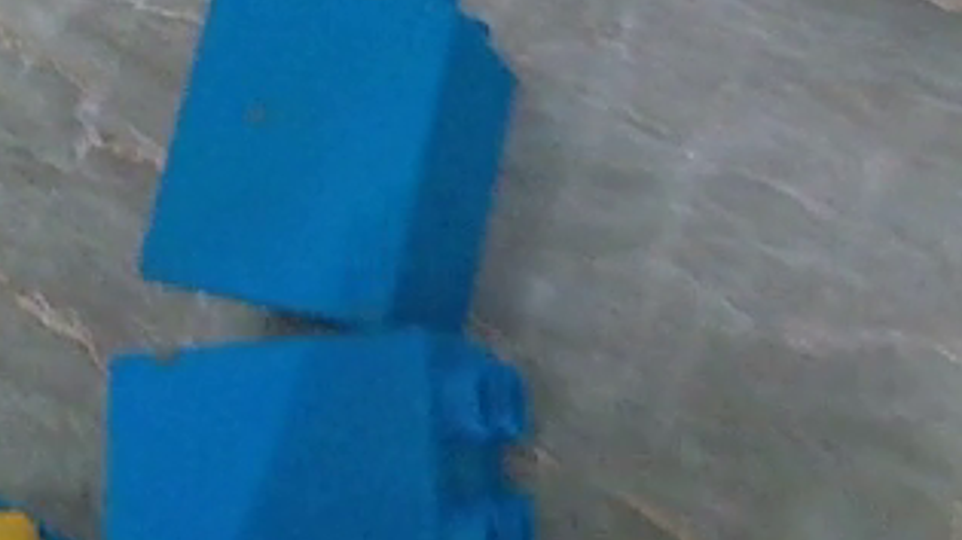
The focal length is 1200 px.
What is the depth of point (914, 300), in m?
0.15
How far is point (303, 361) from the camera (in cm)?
13.2
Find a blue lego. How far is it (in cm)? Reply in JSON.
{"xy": [340, 126], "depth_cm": 13.8}
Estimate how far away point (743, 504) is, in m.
0.15
